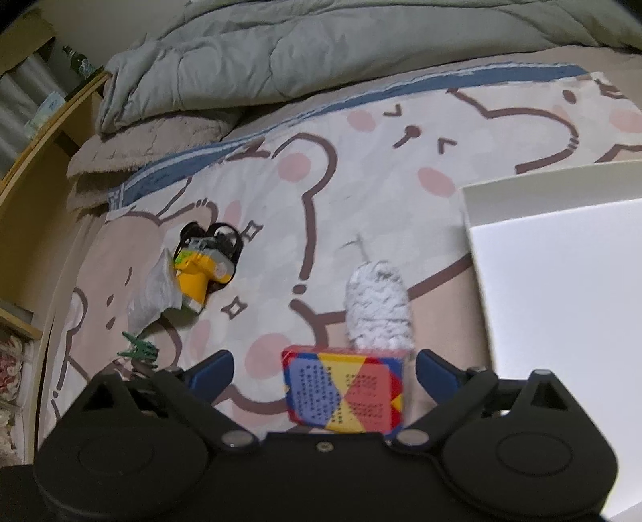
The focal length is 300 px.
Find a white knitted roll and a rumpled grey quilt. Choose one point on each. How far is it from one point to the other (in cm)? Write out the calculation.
White knitted roll: at (379, 309), depth: about 20.1 cm
Rumpled grey quilt: at (321, 48), depth: about 42.2 cm
Gap in the image plane: about 43.8 cm
Depth gap = 42.2 - 20.1 = 22.1 cm
Total distance = sqrt(gap in the image plane^2 + depth gap^2) = sqrt(43.8^2 + 22.1^2) = 49.1 cm
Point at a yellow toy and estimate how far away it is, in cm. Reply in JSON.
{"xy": [200, 277], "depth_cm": 32.1}
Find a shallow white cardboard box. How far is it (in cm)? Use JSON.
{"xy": [561, 281], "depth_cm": 18.1}
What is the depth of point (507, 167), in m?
0.25
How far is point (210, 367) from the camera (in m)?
0.12
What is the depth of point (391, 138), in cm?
31.2
